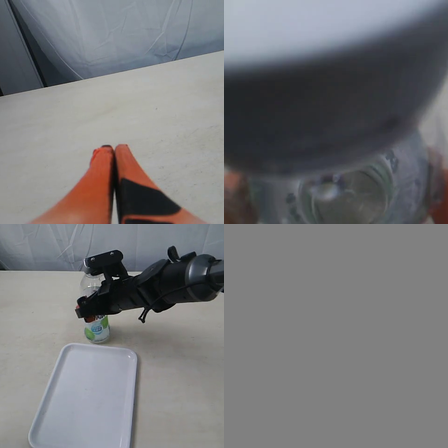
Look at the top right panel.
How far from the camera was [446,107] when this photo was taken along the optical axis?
0.26 meters

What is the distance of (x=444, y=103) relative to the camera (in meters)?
0.26

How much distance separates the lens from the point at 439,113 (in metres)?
0.26

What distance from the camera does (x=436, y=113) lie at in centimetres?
26.0

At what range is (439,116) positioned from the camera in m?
0.26
